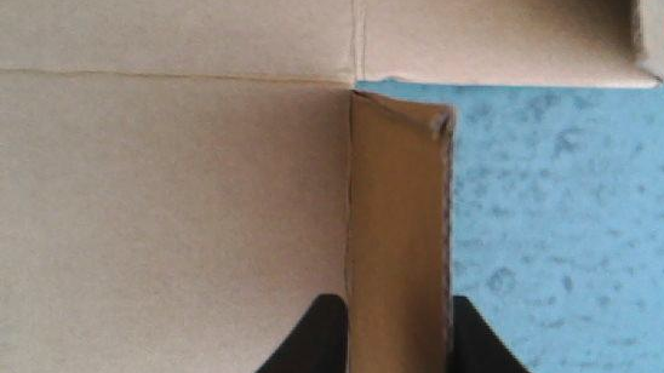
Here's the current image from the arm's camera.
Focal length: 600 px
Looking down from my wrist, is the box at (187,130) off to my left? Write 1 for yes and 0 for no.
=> 1
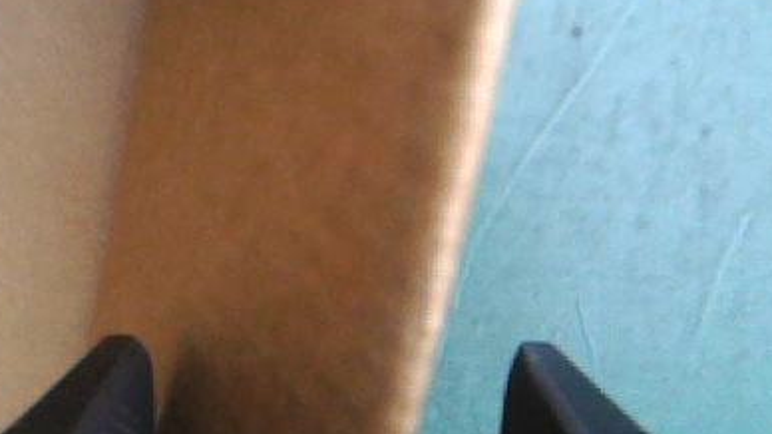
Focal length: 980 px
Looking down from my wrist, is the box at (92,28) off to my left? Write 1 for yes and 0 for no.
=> 1
